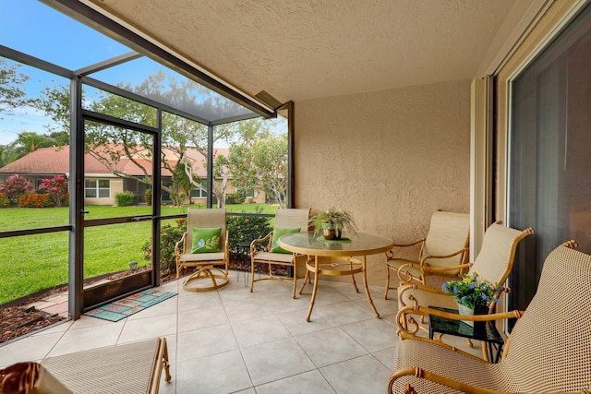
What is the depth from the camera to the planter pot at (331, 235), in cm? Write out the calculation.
Edges: (323, 234), (341, 234)
Real size across the view ≈ 20.4 cm
Size in the image = 341 - 323 = 18 px
Focal length ≈ 270 px
Distance = focal length * real size / size in the image = 270 * 20.4 / 18 = 306.0 cm
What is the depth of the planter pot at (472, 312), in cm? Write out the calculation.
Edges: (458, 310), (488, 310)
Real size across the view ≈ 18.7 cm
Size in the image = 488 - 458 = 30 px
Distance = focal length * real size / size in the image = 270 * 18.7 / 30 = 168.3 cm
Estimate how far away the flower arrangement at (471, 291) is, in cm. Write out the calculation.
Edges: (444, 282), (488, 307)
Real size across the view ≈ 30.0 cm
Size in the image = sqrt((488 - 444)^2 + (307 - 282)^2) = 51 px
Distance = focal length * real size / size in the image = 270 * 30.0 / 51 = 158.8 cm
